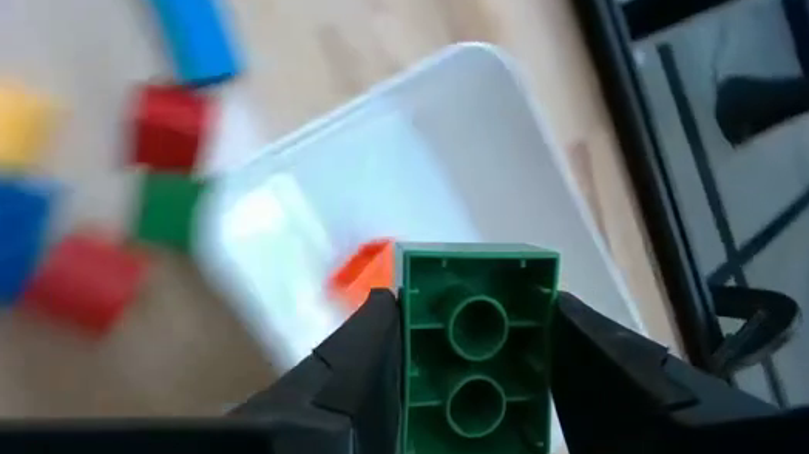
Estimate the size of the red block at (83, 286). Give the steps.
True span ≈ 3.3 cm
Opposite edges: (66, 321), (107, 240)
Apparent span = √((107 − 66)² + (321 − 240)²) = 91 px
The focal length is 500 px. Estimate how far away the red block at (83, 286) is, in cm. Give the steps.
Depth = focal length × true span ÷ apparent span = 500 × 3.3 ÷ 91 = 18.1 cm
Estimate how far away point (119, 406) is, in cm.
20.4
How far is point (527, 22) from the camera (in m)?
0.317
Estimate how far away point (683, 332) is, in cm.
37.5
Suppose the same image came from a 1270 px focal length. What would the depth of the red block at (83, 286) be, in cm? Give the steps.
Depth = focal length × true span ÷ apparent span = 1270 × 3.3 ÷ 91 = 46.1 cm
